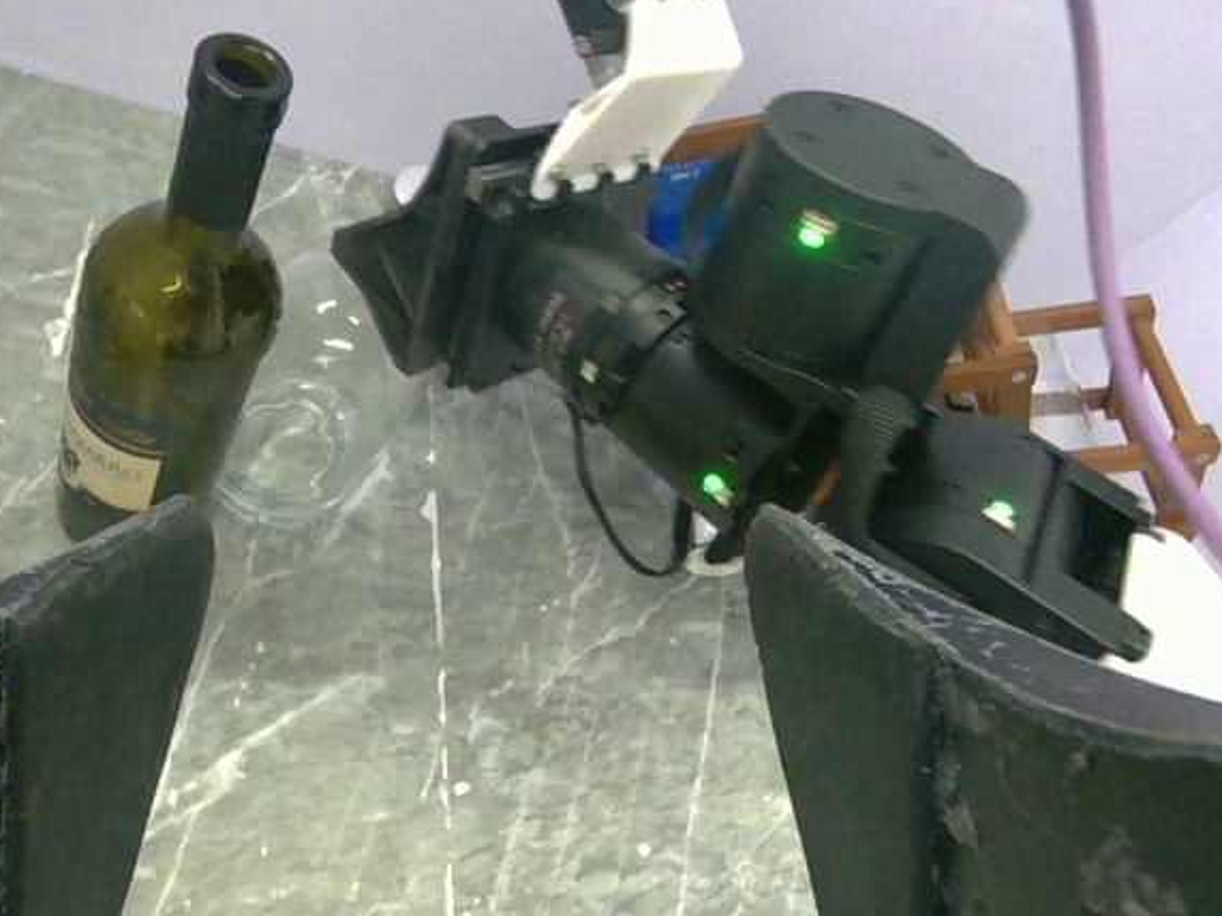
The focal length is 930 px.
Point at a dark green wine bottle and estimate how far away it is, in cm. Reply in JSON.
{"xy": [170, 349], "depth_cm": 33.6}
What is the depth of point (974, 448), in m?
0.27
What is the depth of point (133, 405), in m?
0.36
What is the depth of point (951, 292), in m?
0.22
